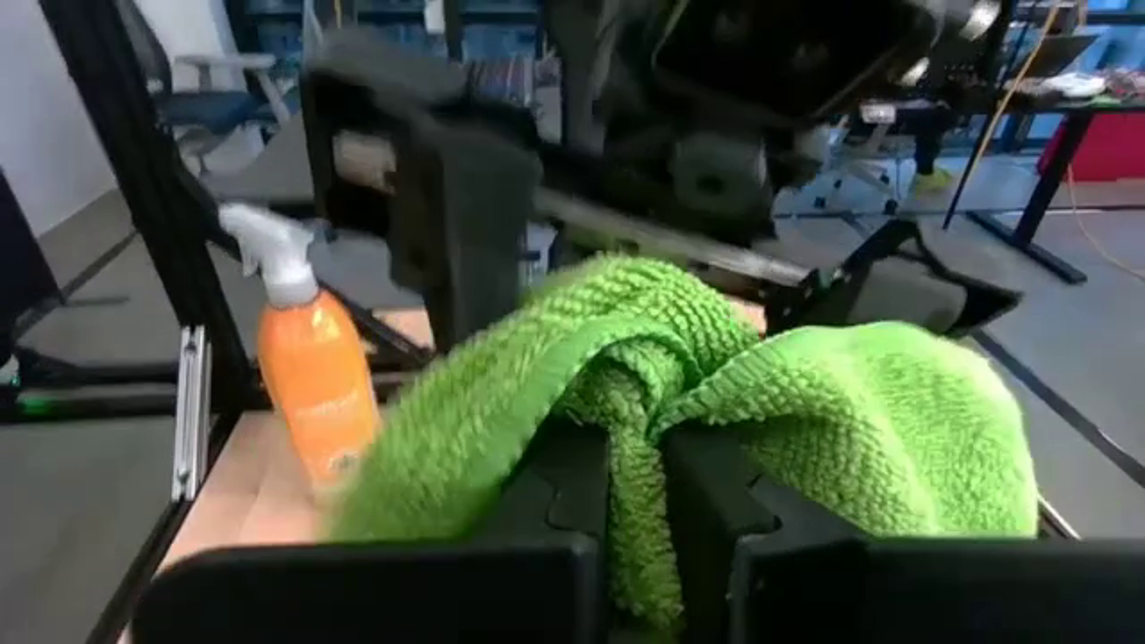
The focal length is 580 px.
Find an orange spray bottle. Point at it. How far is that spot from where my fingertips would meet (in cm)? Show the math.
Where the fingertips would meet: at (640, 420), depth ≈ 10.9 cm
Orange spray bottle: at (312, 355), depth ≈ 43.8 cm
Forward = object depth - fingertip depth = 43.8 - 10.9 = 32.9 cm
Right of the fingertips ≈ -21.6 cm
Down from the fingertips ≈ 0.7 cm
Straight-line distance = √(forward² + right² + down²) = √(32.9² + (-21.6)² + 0.7²) = 39.4 cm
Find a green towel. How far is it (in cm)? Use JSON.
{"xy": [627, 351], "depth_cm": 9.2}
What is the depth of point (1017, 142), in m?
3.54
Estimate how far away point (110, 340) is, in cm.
213.8
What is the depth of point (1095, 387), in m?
2.01
